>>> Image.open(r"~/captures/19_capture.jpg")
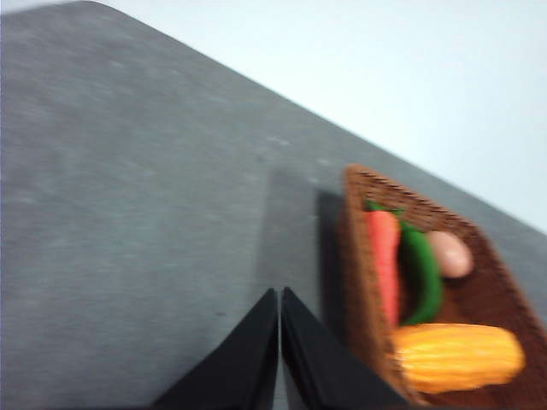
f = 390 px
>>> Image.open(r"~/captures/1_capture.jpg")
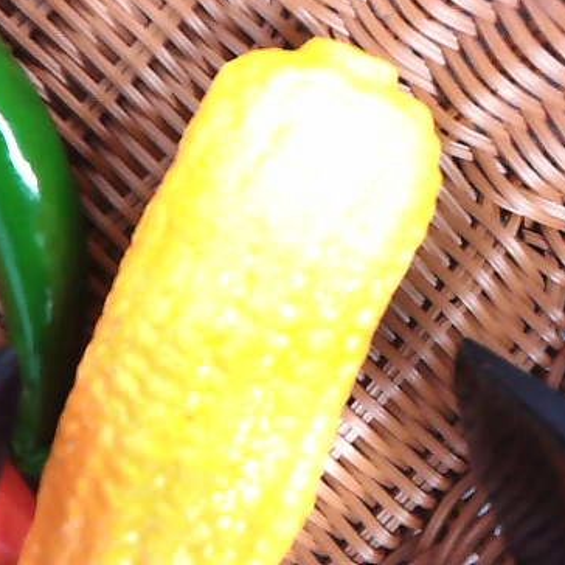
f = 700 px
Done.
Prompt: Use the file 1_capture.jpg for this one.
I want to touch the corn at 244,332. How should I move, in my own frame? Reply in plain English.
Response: 0.0 cm left, 1.3 cm up and 1.1 cm back to get there.

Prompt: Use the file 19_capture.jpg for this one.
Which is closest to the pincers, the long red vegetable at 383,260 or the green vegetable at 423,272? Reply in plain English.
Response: Go with the long red vegetable.

